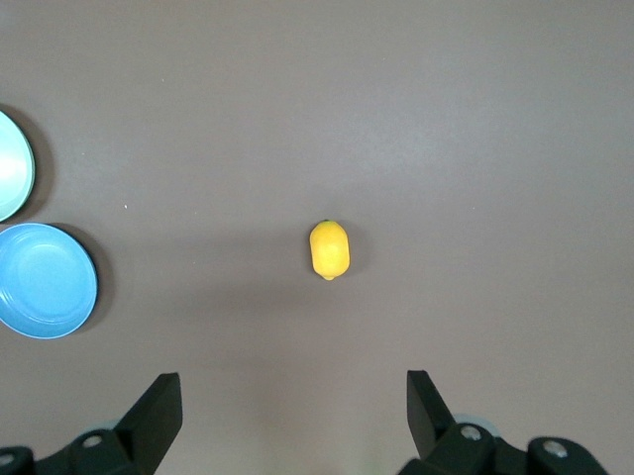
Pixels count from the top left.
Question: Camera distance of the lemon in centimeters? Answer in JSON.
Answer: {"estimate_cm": 55.2}

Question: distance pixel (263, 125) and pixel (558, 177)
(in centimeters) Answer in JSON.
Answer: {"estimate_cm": 45.9}

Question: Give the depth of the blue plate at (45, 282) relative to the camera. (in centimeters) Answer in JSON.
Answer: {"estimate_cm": 64.4}

